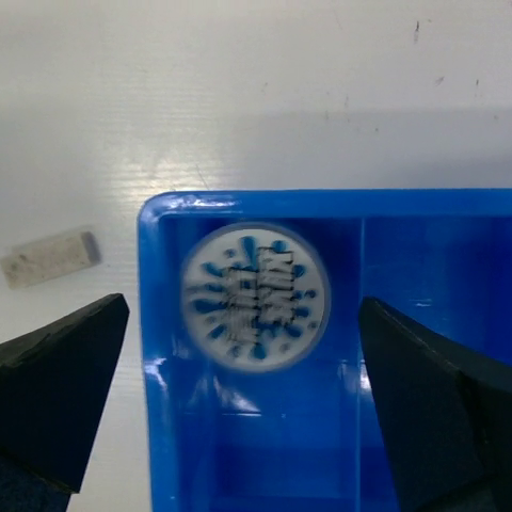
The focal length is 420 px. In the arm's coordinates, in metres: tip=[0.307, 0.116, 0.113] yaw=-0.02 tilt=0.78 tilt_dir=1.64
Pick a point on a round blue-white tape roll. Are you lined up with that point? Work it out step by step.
Round blue-white tape roll: pixel (255, 293)
Going straight down, the gripper lands at: (248, 293)
Gap right in the image: about 0.002 m
Gap up in the image: about 0.000 m
Image right, in the arm's axes = (cos(yaw), sin(yaw)) = (cos(-0.02), sin(-0.02)) = (1.000, -0.020)
Image up, in the arm's axes = (-sin(yaw), cos(yaw)) = (0.020, 1.000)
Move = gap right * image right + gap up * image up = 0.002 * (1.000, -0.020) + 0.000 * (0.020, 1.000) = (0.002, 0.000) m
New position = tip + move = (0.307, 0.116) + (0.002, 0.000) = (0.309, 0.116) m
Distance to move = sqrt(0.002^2 + 0.000^2) = 0.002 m
Lined up (within 0.02 m)? 0.002 < 0.02, so yes
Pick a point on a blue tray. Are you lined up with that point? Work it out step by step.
Blue tray: pixel (485, 266)
Going straight down, the gripper lands at: (248, 293)
Gap right in the image: about 0.124 m
Gap up in the image: about 0.003 m
Image right, in the arm's axes = (cos(yaw), sin(yaw)) = (cos(-0.02), sin(-0.02)) = (1.000, -0.020)
Image up, in the arm's axes = (-sin(yaw), cos(yaw)) = (0.020, 1.000)
Move = gap right * image right + gap up * image up = 0.124 * (1.000, -0.020) + 0.003 * (0.020, 1.000) = (0.124, 0.001) m
New position = tip + move = (0.307, 0.116) + (0.124, 0.001) = (0.431, 0.117) m
Distance to move = sqrt(0.124^2 + 0.001^2) = 0.124 m
Lined up (within 0.02 m)? 0.124 >= 0.02, so no
